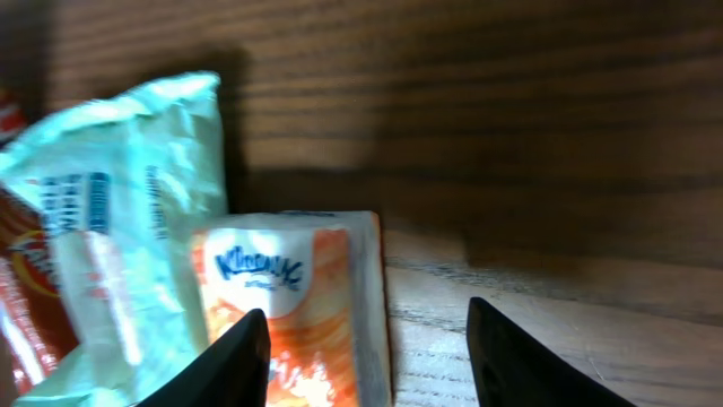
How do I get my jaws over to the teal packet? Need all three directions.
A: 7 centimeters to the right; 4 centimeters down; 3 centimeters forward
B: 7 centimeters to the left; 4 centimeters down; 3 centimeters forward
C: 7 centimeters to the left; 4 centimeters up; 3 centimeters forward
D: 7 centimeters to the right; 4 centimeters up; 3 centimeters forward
C
